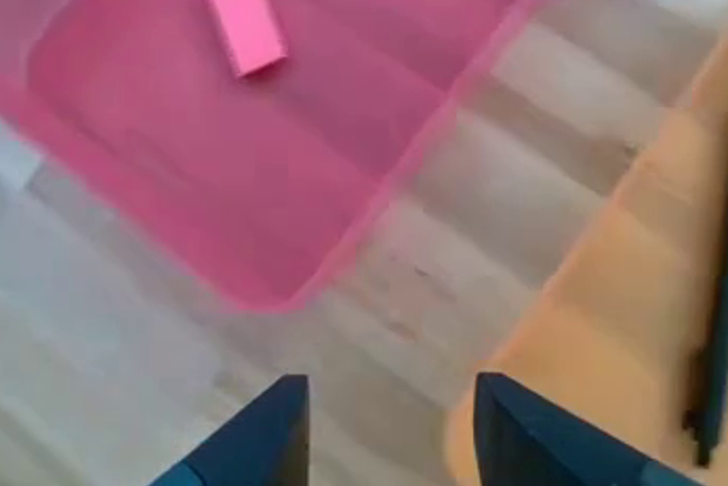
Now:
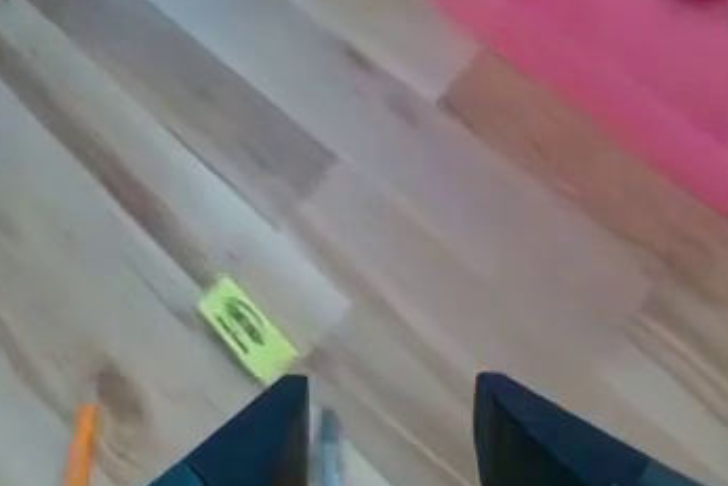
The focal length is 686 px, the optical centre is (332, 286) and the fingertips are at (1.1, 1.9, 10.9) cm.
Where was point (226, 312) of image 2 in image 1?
out of view
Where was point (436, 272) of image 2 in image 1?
[32, 360]
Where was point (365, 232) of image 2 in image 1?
out of view
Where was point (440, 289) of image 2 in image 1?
[37, 377]
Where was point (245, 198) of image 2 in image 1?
out of view
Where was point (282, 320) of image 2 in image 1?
out of view
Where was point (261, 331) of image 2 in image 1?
out of view
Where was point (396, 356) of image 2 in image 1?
[1, 447]
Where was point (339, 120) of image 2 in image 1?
out of view
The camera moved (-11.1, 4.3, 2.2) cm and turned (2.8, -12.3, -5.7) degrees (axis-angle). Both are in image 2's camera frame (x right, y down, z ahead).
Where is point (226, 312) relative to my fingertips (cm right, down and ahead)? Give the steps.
In image 1: out of view, so can't triangulate
Depth ~ 31.0 cm
Right of the camera = (x - centre x) * depth / focal length = (226 - 332) * 31.0 / 686 = -4.8 cm
Down from the camera = (y - centre y) * depth / focal length = (312 - 286) * 31.0 / 686 = 1.2 cm
From the fingertips = (right, down, depth) - fingertips = (-4.8, 1.2, 31.0) - (1.1, 1.9, 10.9) = (-5.9, -0.7, 20.1) cm
Between the fingers? no
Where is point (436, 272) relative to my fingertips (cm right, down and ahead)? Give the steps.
In image 1: (32, 360)
Lens distortion: small
With the camera's turn undone = (32, 360) rotated by (-2.8, 12.3, 5.7) degrees = (186, 367)
Parallax in x = 186 - 436 = -250 px
Pixels from centre = 186 - 332 = -146 px
Depth = (focal length * move right - pixels from centre * move ahead) / parallax = (686 * (-11.1) - (-146) * 2.2) / (-250) = (-7614.6 - (-321.2)) / (-250) = -7293.4 / (-250) = 29.2 cm
Right of the camera = (x - centre x) * depth / focal length = (436 - 332) * 29.2 / 686 = 4.4 cm
Down from the camera = (y - centre y) * depth / focal length = (272 - 286) * 29.2 / 686 = -0.6 cm
From the fingertips = (right, down, depth) - fingertips = (4.4, -0.6, 29.2) - (1.1, 1.9, 10.9) = (3.3, -2.5, 18.3) cm
Between the fingers? no
